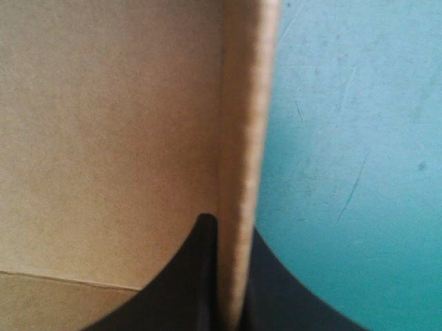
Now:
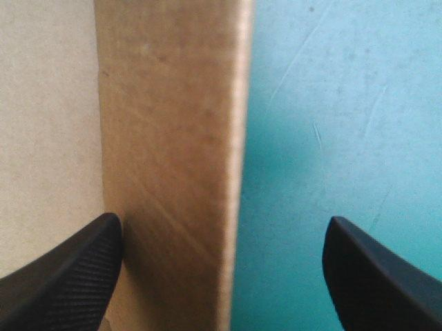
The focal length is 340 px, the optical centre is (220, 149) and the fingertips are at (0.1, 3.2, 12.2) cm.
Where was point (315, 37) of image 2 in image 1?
[293, 28]
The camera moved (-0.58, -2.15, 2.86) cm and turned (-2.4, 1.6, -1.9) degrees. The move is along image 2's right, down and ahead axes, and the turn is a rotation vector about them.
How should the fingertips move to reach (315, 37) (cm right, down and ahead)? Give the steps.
In image 1: (293, 28)
Lens distortion: small
With the camera's turn undone = (293, 28) rotated by (2.4, -1.6, 1.9) degrees = (288, 15)
Disparity in x = 288 - 315 = -27 px
Pixels from centre = 288 - 220 = 68 px
Depth = (focal length * move right - pixels from centre * move ahead) / disparity = (340 * (-0.58) - 68 * 2.86) / (-27) = (-197.2 - 194.48) / (-27) = -391.68 / (-27) = 14.5 cm
Right of the camera = (x - centre x) * depth / focal length = (315 - 220) * 14.5 / 340 = 4.1 cm
Down from the camera = (y - centre y) * depth / focal length = (37 - 149) * 14.5 / 340 = -4.8 cm
From the fingertips = (right, down, depth) - fingertips = (4.1, -4.8, 14.5) - (0.1, 3.2, 12.2) = (4.0, -8.0, 2.3) cm
Is that point where the fingertips would close? no
